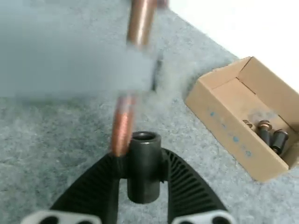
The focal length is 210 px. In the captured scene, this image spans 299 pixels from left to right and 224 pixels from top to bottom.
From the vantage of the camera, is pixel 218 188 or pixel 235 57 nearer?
pixel 218 188

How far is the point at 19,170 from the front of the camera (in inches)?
7.91

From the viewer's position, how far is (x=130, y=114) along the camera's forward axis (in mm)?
109

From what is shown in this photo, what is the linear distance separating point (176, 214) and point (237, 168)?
22.3 cm

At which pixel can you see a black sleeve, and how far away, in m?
(143,164), 0.110 m

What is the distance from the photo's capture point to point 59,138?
0.231 metres

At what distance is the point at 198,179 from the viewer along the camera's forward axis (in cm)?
9.6

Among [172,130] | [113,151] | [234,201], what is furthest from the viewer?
[172,130]

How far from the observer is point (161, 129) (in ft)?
0.909

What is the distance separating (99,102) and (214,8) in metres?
0.330

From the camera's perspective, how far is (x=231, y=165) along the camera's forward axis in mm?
275

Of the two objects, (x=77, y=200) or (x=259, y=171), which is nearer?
(x=77, y=200)

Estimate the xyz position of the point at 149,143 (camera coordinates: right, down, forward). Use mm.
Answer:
(-2, 16, 108)

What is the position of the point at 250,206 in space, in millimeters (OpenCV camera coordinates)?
(110, 110, 246)

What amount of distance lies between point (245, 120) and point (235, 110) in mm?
37

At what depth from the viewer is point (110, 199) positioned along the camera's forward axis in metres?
0.085

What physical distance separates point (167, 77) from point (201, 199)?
278 mm

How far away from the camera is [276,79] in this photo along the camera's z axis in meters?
0.351
